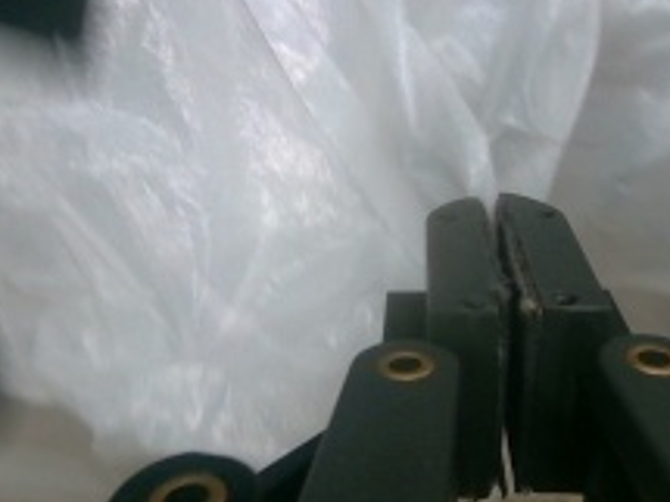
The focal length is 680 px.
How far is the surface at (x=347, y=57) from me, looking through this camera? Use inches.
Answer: 5.8 inches
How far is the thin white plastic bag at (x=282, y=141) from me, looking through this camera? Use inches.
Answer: 5.7 inches
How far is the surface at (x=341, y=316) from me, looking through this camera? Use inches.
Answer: 5.6 inches
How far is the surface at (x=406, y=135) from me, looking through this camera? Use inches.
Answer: 5.6 inches
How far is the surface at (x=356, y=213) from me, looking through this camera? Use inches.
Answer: 5.6 inches
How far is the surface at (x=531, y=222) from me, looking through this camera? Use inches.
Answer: 4.0 inches
